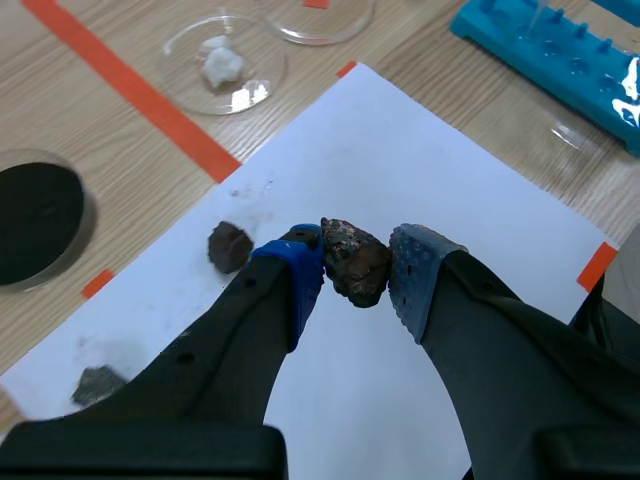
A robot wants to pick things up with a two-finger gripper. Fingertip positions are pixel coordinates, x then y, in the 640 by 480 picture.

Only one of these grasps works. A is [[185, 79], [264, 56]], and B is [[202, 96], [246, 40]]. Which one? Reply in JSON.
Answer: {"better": "A", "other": "slips"}

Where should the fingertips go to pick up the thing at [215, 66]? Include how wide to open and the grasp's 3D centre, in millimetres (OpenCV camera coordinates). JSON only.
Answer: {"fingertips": [[209, 33], [236, 98]], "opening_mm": 65, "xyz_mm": [-72, -130, 277]}

